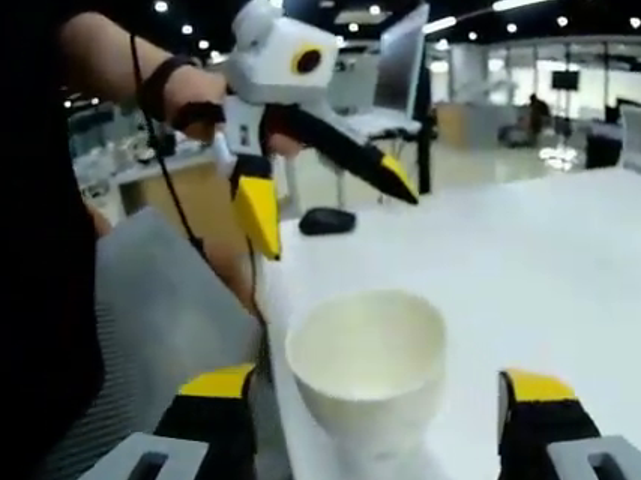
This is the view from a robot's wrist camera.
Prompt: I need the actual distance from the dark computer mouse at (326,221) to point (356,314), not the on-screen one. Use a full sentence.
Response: Taking depth into account, the dark computer mouse at (326,221) and point (356,314) are 370 millimeters apart.

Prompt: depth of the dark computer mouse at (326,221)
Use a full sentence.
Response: The distance between the camera and the dark computer mouse at (326,221) comes out to 522 millimeters.

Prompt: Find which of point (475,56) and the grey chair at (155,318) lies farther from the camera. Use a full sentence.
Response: For point (475,56) versus the grey chair at (155,318), the deeper object is point (475,56).

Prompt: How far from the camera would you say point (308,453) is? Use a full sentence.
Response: Point (308,453) has a depth from the camera of 189 millimeters.

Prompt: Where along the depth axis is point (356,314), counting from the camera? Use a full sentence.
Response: The distance from the camera to point (356,314) is 159 millimeters.

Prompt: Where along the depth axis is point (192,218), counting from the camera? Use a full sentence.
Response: The camera sees point (192,218) at a depth of 1901 millimeters.

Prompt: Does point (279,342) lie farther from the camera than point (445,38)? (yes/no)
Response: No.

